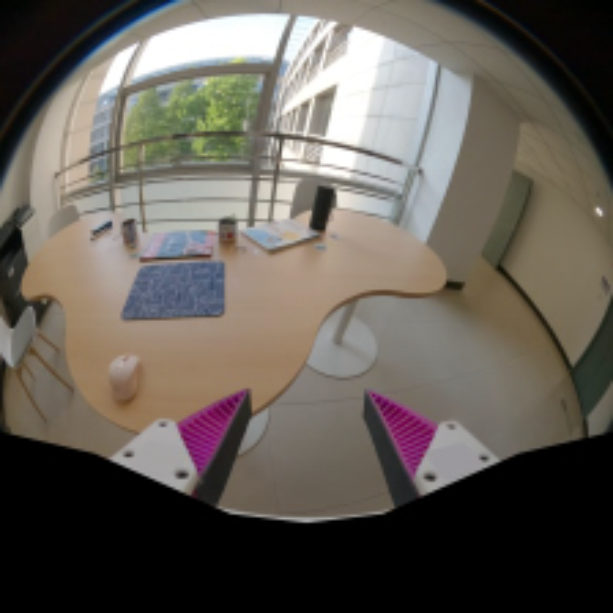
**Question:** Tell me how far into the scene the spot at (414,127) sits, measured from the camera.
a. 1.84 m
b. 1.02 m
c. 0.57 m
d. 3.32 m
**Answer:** a.

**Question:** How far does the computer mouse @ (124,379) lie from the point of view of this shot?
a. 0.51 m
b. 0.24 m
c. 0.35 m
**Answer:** c.

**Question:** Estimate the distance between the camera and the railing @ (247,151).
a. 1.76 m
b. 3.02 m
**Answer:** a.

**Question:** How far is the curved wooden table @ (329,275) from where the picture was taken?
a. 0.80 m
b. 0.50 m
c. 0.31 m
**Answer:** a.

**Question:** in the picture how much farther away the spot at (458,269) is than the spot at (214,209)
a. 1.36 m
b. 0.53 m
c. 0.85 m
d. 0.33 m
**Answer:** d.

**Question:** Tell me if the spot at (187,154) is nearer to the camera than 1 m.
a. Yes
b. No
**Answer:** b.

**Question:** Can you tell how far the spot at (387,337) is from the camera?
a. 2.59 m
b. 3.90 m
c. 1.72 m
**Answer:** c.

